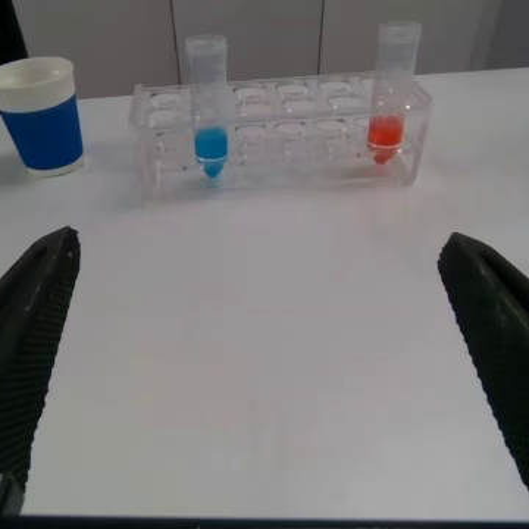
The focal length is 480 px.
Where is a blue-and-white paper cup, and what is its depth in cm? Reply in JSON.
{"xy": [33, 87], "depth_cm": 39.3}
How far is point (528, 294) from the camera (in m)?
0.091
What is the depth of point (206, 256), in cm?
35.2
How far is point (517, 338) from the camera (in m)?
0.086
